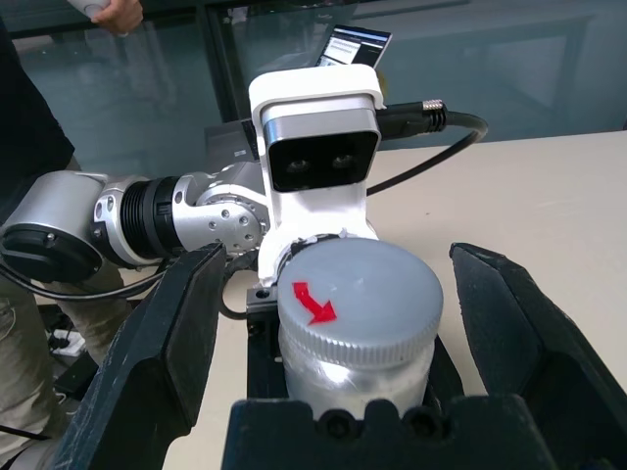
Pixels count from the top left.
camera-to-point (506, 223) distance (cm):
45.7
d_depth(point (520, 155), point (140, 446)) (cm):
54.0
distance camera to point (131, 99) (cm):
105.1
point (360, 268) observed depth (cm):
11.7
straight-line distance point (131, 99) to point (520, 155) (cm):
96.4
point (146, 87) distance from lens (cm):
103.4
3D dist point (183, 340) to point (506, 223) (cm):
45.8
